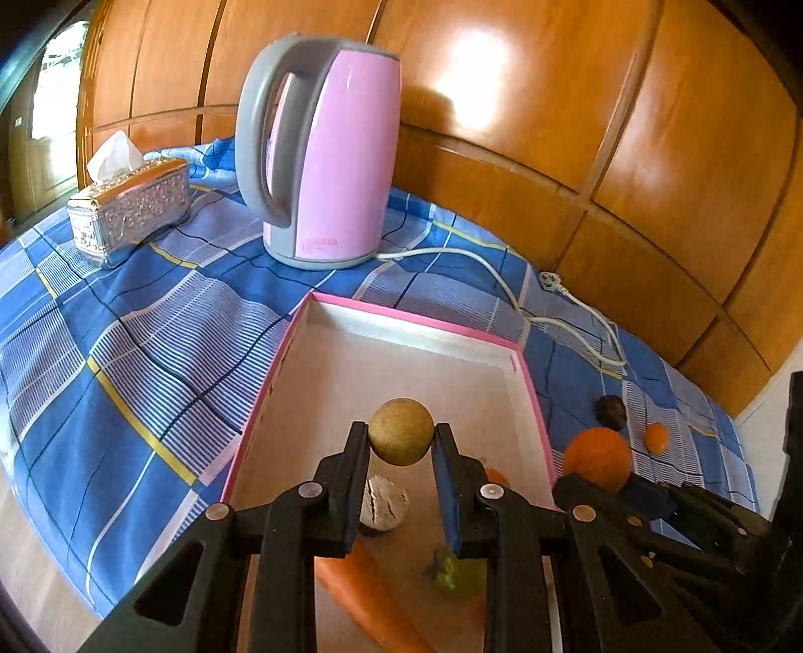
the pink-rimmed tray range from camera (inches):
9.9
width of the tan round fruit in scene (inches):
0.9
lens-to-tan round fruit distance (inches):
4.2
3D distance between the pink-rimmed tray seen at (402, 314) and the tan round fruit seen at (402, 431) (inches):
6.1
